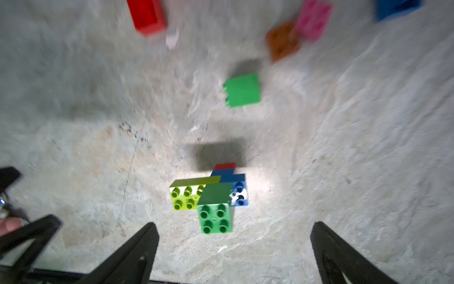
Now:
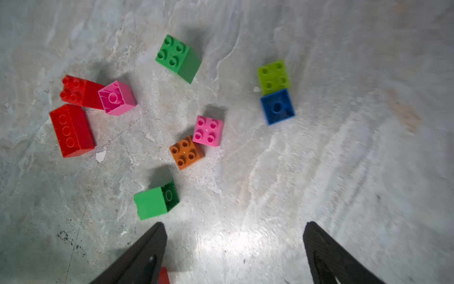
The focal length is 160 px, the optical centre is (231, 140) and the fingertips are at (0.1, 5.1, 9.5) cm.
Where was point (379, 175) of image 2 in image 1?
out of view
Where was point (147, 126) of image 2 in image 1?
[232, 9]
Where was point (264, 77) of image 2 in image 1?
out of view
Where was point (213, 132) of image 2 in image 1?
[320, 20]
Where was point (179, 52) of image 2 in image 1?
out of view
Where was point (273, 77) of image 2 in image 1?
out of view
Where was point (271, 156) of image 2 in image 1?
[367, 60]
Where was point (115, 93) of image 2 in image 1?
out of view
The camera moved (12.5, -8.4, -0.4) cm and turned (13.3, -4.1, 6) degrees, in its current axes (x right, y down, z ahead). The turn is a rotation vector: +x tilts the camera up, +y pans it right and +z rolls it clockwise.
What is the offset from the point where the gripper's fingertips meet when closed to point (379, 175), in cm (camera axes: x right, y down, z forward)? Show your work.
Same point in image 1: out of view, so can't triangulate
Depth ≈ 19.5 cm
Right of the camera ≈ 18.1 cm
Down from the camera ≈ 4.1 cm
From the fingertips = (right, down, depth) - fingertips = (18.1, 4.1, 19.5) - (0.1, 5.1, 9.5) = (18.0, -1.0, 10.0) cm
Between the fingers? no
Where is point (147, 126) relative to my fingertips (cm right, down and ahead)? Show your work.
Same point in image 1: (232, 9)
Lens distortion: small
Corrected for the turn = (232, 9) rotated by (-13.3, 4.1, -6) degrees = (233, 62)
Parallax in x = 233 - 147 = 86 px
Pixels from centre = 233 - 231 = 2 px
Depth = (focal length · move right - pixels from centre · move ahead) / parallax = (160 · 12.5 - 2 · (-0.4)) / 86 = (2000 - (-0.8)) / 86 = 2000.8 / 86 = 23.3 cm
Right of the camera ≈ -12.3 cm
Down from the camera ≈ -1.9 cm
From the fingertips = (right, down, depth) - fingertips = (-12.3, -1.9, 23.3) - (0.1, 5.1, 9.5) = (-12.4, -7.0, 13.8) cm
Between the fingers? no
